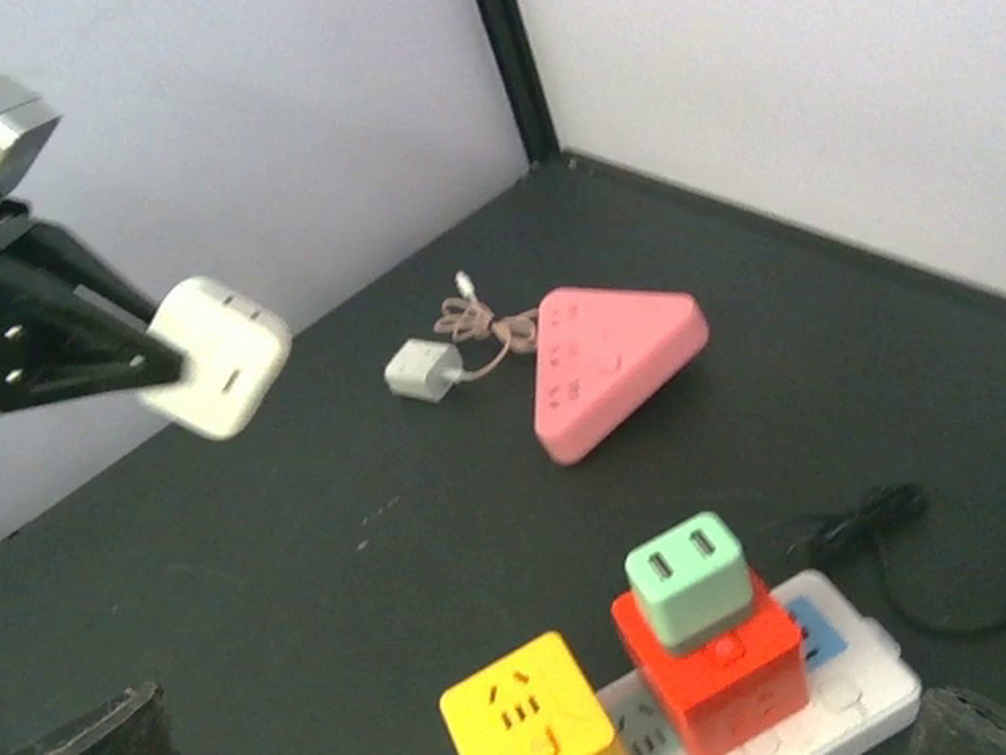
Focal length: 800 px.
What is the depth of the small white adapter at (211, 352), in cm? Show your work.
Actual size ≈ 6.4 cm
Opposite edges: (173, 418), (243, 299)
Size in pixels = sqrt((243 - 173)^2 + (418 - 299)^2) = 138 px
Depth = focal length * actual size / size in pixels = 800 * 6.4 / 138 = 37.1 cm
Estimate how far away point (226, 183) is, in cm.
71.1
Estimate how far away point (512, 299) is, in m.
0.675
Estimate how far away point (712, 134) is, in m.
0.666
